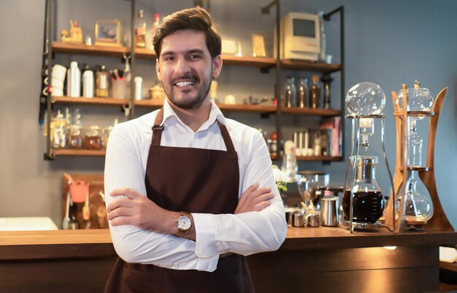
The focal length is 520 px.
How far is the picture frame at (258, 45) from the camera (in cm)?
513.3
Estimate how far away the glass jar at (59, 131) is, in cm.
443.8
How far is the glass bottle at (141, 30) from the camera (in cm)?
463.7
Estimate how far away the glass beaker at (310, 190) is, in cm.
268.2
